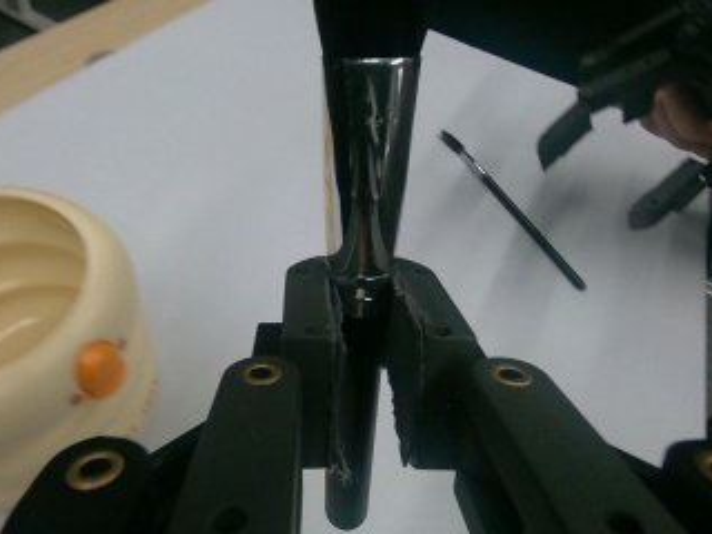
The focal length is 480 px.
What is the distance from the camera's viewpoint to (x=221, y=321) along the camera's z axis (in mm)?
271

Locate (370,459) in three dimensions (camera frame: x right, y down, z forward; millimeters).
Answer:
(3, 49, 122)

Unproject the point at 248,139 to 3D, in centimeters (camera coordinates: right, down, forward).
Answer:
(-8.4, -9.9, 36.9)

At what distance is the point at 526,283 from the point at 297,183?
0.573 ft

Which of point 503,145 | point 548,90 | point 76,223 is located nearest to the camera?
point 76,223

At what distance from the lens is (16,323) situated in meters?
0.22

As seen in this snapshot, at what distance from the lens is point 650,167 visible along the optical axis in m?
0.46

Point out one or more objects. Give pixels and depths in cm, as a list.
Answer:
- shiny dark handle (366, 210): 9.1 cm

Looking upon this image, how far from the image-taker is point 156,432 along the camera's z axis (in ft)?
0.74

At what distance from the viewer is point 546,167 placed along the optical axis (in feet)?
1.01

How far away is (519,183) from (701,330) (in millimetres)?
161

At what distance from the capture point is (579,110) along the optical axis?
11.69 inches

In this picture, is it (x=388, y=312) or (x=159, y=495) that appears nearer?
(x=159, y=495)

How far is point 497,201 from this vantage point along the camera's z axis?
38.6cm

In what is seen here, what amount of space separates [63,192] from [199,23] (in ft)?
0.80

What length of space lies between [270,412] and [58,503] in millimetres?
26

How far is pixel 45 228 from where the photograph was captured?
0.19 meters

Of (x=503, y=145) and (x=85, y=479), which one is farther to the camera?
(x=503, y=145)
